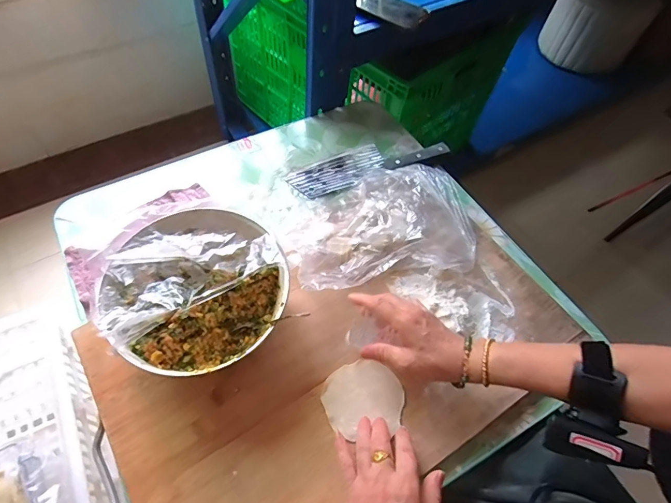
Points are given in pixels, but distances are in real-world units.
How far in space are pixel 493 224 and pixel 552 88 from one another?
1184 mm

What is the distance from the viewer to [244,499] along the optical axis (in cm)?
38.9

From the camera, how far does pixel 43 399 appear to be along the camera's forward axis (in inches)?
20.94

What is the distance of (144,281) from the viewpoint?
425mm

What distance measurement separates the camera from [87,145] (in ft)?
4.114

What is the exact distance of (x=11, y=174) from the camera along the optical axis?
1.159 metres

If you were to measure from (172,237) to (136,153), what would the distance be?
1000 mm

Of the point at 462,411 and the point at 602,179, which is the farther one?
the point at 602,179

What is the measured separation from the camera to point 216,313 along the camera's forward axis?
1.407 feet

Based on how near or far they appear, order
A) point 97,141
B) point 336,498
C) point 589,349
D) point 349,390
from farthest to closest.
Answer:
point 97,141, point 349,390, point 336,498, point 589,349

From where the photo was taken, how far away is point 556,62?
1.508 metres

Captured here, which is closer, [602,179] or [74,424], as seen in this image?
[74,424]

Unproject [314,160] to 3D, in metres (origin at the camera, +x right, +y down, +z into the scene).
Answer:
(-0.037, -0.154, 0.680)

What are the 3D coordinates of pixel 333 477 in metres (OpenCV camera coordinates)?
(-0.002, 0.239, 0.406)

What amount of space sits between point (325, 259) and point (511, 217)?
5.227ft

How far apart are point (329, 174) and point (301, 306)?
25.3 cm

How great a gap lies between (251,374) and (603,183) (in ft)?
5.614

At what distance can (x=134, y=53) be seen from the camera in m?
1.115

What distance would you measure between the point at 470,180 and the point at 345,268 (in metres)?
1.503

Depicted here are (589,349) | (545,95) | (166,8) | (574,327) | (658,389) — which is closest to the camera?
(658,389)

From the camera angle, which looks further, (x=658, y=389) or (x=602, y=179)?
(x=602, y=179)

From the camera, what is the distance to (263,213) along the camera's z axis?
59.4 cm

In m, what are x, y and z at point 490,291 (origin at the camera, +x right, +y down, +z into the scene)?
(0.207, 0.055, 0.539)
